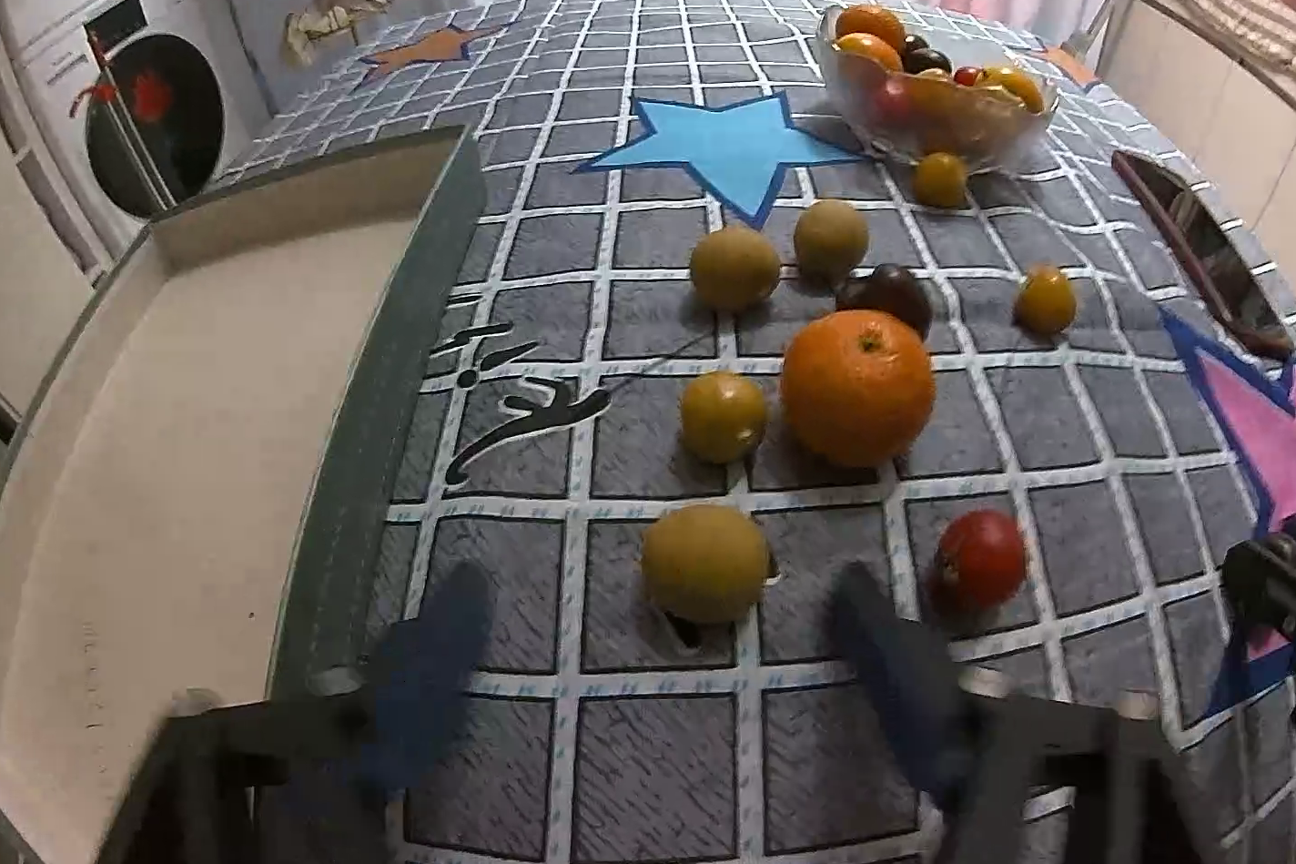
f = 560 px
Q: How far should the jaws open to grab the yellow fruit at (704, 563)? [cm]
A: 3 cm.
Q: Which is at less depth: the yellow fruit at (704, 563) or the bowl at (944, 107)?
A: The yellow fruit.
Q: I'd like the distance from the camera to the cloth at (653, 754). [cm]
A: 10 cm.
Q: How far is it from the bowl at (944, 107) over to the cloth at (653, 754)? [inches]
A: 10 in.
